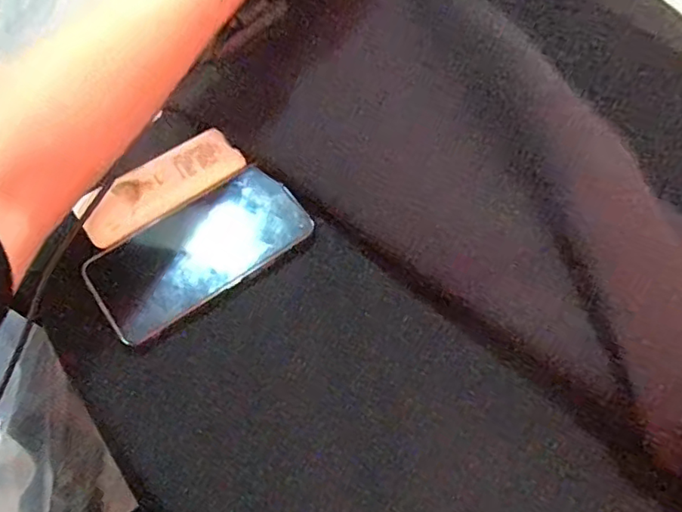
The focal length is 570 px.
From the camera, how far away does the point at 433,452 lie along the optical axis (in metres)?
0.452

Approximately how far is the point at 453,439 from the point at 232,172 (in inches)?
10.43

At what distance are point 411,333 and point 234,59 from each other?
0.249m

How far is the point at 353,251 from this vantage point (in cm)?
43.7

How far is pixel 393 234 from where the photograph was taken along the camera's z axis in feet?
1.445

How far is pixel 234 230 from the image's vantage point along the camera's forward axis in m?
0.425

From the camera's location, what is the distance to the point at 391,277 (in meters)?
0.445

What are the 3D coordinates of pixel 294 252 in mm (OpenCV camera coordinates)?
(-37, -1, 428)

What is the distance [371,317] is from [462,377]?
8.1cm

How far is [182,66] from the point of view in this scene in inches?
14.24

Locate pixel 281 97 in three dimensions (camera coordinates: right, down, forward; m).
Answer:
(-0.048, -0.119, 0.438)

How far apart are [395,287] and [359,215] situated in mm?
61

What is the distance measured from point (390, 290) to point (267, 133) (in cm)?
15.3

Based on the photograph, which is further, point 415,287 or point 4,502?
point 4,502

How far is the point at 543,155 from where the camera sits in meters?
0.445

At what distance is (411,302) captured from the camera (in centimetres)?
44.9

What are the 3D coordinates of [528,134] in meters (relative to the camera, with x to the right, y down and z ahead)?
(0.130, -0.087, 0.451)

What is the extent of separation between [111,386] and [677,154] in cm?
48.3

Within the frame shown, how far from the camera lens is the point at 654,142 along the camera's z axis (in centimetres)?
52.1

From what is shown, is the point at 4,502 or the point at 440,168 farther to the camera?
the point at 4,502

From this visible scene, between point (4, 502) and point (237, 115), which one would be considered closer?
point (237, 115)
